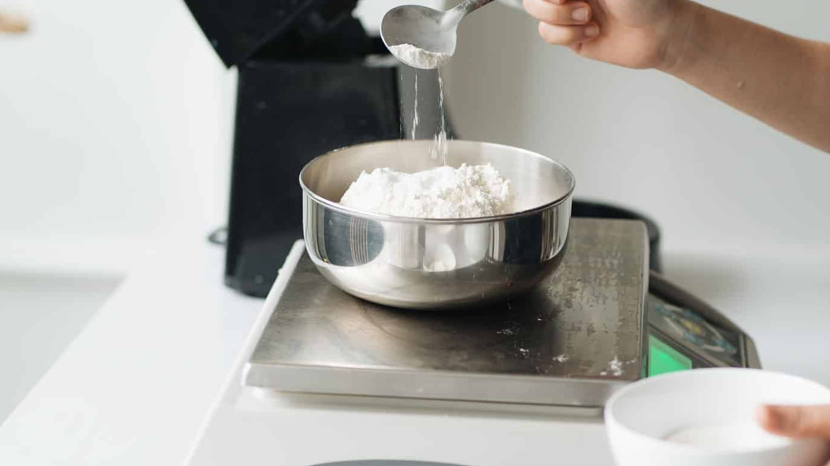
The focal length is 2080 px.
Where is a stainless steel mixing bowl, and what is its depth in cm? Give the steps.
Position in the image: (436, 242)
Edges: (304, 227), (566, 230)
Size in pixels = √((566 - 304)² + (230 - 227)²) = 262 px
Actual size ≈ 15.0 cm
Depth = focal length · actual size / size in pixels = 2080 · 15.0 / 262 = 119.1 cm
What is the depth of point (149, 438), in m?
1.317
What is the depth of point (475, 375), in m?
1.153
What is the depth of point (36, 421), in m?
1.328
